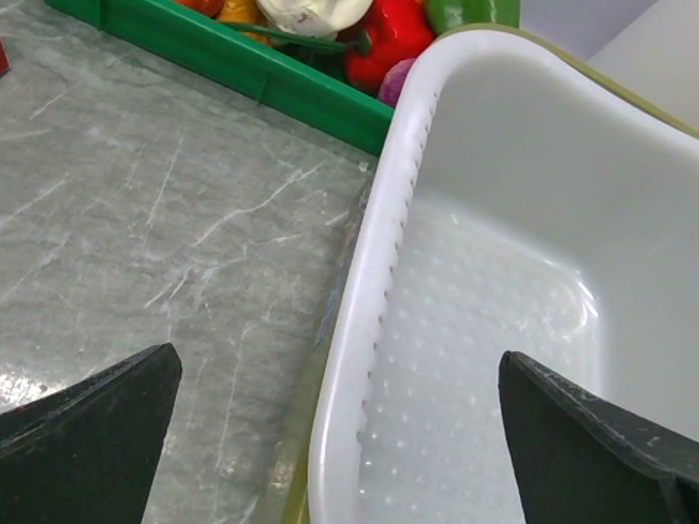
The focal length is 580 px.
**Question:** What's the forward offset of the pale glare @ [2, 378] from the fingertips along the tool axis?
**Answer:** 8.6 centimetres

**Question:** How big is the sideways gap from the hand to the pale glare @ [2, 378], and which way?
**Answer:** 20.0 centimetres to the left

